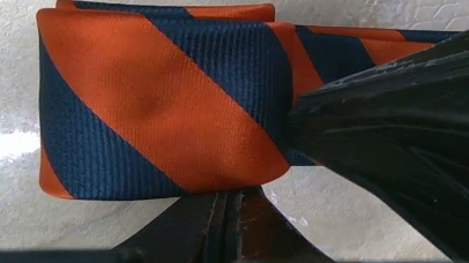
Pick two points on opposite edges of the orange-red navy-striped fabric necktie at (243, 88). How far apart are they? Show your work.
Physical span: about 4.5 cm
Edges: (241, 187), (245, 6)
Apparent span = sqrt((245 - 241)^2 + (187 - 6)^2) = 181 px
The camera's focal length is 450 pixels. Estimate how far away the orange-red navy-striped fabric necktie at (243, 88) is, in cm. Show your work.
Distance from the camera = focal length * physical span / apparent span = 450 * 4.5 / 181 = 11.2 cm
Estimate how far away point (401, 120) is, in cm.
8.8
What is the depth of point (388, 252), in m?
0.18
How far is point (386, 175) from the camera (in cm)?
10.5
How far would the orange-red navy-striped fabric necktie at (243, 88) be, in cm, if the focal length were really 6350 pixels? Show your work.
Distance from the camera = focal length * physical span / apparent span = 6350 * 4.5 / 181 = 157.9 cm
